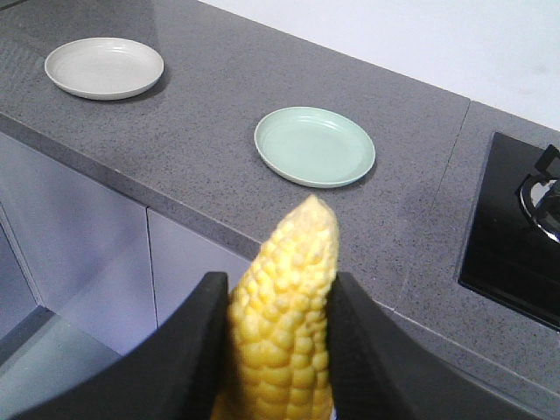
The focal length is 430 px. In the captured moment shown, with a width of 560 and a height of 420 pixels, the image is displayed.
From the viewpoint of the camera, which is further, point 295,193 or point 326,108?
point 326,108

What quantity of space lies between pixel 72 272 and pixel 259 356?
3.351 feet

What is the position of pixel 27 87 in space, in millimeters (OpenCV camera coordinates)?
(-427, -187, 738)

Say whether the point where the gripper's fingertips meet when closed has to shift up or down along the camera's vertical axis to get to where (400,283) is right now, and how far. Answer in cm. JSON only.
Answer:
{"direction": "down", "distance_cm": 8.2}

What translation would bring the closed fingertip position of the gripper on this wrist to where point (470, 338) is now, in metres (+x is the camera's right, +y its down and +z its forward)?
(0.225, 0.137, 0.395)

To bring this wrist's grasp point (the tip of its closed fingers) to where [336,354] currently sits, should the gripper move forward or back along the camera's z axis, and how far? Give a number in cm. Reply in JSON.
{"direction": "back", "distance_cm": 4.3}

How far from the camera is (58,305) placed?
1178 millimetres

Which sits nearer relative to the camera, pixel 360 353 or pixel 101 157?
pixel 360 353

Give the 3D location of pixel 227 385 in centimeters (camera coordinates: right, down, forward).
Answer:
(-1.3, 4.7, 11.0)

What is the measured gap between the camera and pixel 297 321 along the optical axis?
0.089 meters

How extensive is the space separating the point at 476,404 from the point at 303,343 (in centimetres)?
3.0

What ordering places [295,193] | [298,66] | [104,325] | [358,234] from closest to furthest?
1. [358,234]
2. [295,193]
3. [298,66]
4. [104,325]

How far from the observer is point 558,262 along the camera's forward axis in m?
0.619

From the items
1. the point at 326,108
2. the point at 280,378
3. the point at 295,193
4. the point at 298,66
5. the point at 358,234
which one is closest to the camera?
the point at 280,378

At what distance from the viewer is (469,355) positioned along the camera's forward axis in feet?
1.669

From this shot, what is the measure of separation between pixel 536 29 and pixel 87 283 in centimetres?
105.5

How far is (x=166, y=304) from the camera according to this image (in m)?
0.845

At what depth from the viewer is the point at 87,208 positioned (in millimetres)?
751

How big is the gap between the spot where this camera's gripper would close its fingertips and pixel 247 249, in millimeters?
478

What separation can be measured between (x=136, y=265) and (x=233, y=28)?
0.584 m

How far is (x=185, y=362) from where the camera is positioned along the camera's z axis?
74 millimetres

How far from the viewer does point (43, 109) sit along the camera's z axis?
0.701m

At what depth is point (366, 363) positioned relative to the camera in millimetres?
78

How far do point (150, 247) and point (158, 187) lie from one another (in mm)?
164

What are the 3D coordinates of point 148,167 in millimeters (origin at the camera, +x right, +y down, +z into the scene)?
(-195, -44, 642)

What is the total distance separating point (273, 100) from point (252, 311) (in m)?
0.758

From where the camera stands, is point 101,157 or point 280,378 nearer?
point 280,378
